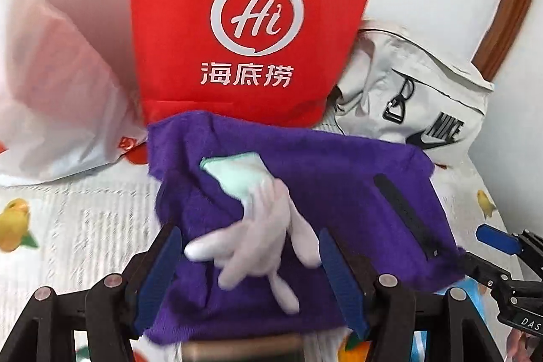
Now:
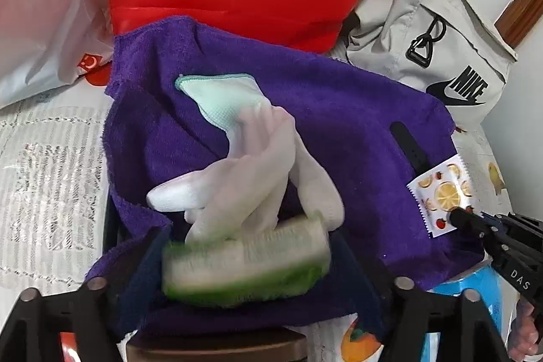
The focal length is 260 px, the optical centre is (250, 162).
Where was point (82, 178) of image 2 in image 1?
[133, 237]
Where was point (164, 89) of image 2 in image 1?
[191, 169]
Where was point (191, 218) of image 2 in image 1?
[219, 265]
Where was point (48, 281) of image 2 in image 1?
hidden
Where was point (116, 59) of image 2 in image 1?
[151, 144]
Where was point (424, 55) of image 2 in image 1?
[399, 113]
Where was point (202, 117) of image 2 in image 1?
[222, 191]
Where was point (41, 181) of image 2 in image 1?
[98, 239]
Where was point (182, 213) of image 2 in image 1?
[212, 262]
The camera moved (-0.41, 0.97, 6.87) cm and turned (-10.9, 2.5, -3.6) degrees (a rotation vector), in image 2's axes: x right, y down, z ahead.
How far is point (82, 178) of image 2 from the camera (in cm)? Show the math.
Same point in image 1: (133, 237)
Lens distortion: too large to triangulate
Depth by eye ~ 15.5 cm
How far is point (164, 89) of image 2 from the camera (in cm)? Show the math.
Same point in image 1: (191, 169)
Lens distortion: too large to triangulate
Depth by eye ~ 18.1 cm
